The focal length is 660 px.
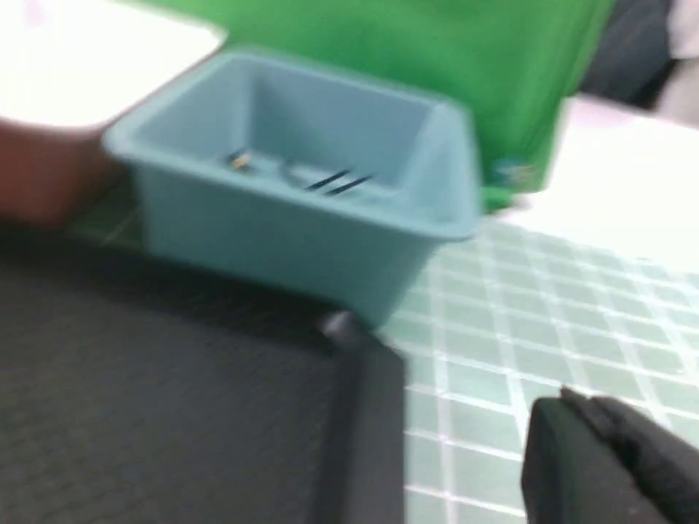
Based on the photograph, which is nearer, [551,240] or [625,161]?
[551,240]

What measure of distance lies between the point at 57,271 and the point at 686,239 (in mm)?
644

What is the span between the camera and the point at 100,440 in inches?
12.02

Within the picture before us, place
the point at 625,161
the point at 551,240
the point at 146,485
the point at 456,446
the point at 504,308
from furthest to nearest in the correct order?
1. the point at 625,161
2. the point at 551,240
3. the point at 504,308
4. the point at 456,446
5. the point at 146,485

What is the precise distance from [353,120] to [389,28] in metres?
0.091

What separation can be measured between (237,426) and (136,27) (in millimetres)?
450

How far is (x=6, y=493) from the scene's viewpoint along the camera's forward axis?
27.1cm

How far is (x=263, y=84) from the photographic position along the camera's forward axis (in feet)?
2.031

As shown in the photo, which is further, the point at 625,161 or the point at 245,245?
the point at 625,161

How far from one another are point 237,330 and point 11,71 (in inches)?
13.26

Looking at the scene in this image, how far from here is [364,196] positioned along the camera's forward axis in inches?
24.76

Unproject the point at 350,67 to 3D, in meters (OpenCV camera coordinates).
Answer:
(0.001, -0.189, 0.646)

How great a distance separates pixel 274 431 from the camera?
336 millimetres

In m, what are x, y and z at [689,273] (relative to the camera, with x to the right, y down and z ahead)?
(0.333, 0.011, 0.658)

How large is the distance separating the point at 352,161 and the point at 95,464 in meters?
0.415

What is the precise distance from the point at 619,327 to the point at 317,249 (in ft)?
0.902

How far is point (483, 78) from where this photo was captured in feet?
2.078

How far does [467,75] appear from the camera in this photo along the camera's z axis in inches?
24.95

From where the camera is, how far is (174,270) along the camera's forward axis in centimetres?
41.8

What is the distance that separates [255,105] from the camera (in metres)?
0.629

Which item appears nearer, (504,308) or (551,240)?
(504,308)

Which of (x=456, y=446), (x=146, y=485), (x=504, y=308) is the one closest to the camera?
(x=146, y=485)

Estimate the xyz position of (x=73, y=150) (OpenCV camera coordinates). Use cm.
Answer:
(-17.1, -6.9, 40.8)
